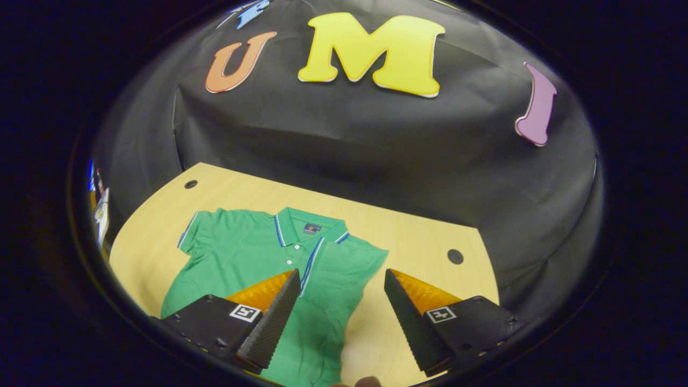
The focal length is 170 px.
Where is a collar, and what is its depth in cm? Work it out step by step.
Location: (335, 234)
Edge pixels: (275, 225), (348, 234)
Span in the image = √((348 − 275)² + (234 − 225)²) = 74 px
Real span ≈ 16.6 cm
Distance = focal length × real span / span in the image = 170 × 16.6 / 74 = 38.1 cm
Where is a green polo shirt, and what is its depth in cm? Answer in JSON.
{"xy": [244, 245], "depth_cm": 29.7}
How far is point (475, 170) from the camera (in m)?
0.36
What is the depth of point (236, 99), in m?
0.39
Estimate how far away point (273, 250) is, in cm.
30.9
